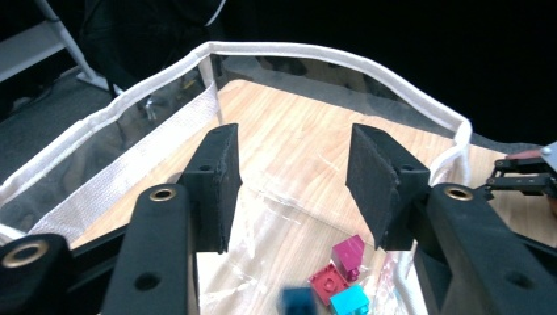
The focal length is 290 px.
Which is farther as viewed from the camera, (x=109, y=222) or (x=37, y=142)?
(x=37, y=142)

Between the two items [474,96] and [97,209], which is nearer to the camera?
[97,209]

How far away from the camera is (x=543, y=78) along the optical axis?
2.086ft

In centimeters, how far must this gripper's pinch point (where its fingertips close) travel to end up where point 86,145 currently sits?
15.6

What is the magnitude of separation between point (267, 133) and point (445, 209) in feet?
1.32

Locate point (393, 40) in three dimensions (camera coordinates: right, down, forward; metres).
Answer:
(0.354, -0.364, 0.874)

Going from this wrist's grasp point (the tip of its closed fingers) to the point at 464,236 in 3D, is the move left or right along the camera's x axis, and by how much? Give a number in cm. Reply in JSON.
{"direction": "right", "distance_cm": 3.4}

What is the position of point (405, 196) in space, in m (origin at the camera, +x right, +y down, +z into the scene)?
(0.036, 0.011, 0.081)

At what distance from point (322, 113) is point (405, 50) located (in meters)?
0.55

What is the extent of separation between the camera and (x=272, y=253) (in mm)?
331

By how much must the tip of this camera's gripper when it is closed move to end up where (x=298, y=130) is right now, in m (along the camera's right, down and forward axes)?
(0.028, -0.039, 0.354)

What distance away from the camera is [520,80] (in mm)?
671

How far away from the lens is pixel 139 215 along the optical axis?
0.217 feet

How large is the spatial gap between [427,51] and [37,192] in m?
0.92

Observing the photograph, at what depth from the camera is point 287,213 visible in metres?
0.36

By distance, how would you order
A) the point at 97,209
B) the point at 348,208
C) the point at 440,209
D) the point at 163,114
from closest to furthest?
the point at 440,209
the point at 97,209
the point at 163,114
the point at 348,208

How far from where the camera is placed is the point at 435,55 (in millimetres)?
801

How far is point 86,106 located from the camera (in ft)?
5.48

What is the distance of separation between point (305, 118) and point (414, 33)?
1.855 feet

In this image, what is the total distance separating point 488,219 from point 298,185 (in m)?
0.33

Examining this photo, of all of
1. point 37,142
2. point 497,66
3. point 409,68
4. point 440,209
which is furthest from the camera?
point 37,142

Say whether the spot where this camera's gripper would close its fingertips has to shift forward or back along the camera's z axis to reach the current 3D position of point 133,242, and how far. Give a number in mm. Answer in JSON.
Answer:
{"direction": "back", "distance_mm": 49}

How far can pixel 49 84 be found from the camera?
183.5 cm

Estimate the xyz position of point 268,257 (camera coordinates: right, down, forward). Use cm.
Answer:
(-1.1, 11.5, 32.9)

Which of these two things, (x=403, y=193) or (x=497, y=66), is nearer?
(x=403, y=193)

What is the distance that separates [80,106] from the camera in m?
1.68

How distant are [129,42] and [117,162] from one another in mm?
819
